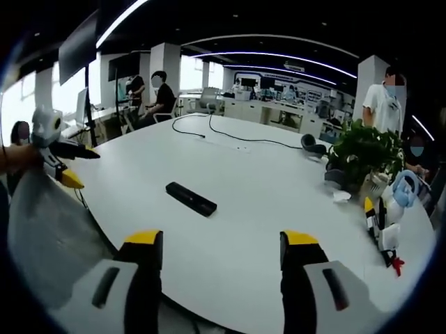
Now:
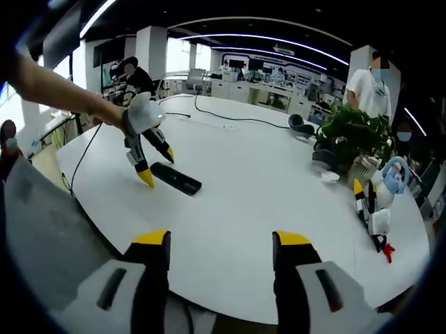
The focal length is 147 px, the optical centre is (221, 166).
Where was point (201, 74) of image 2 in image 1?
[214, 93]
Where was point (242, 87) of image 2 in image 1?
[255, 106]
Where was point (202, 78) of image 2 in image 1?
[215, 97]
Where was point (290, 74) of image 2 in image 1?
[301, 91]
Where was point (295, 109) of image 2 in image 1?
[307, 127]
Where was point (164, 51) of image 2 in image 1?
[177, 69]
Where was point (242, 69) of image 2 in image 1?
[254, 88]
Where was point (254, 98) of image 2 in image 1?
[266, 117]
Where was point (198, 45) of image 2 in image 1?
[211, 63]
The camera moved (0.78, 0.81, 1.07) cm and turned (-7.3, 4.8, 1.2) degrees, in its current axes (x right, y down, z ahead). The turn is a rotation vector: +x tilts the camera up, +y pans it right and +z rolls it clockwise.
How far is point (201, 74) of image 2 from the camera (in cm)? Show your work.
Same point in image 1: (214, 93)
Lens distortion: too large to triangulate
Estimated depth ≈ 265.3 cm
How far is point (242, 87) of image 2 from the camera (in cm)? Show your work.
Same point in image 1: (255, 106)
Lens distortion: too large to triangulate
Estimated depth ≈ 243.0 cm
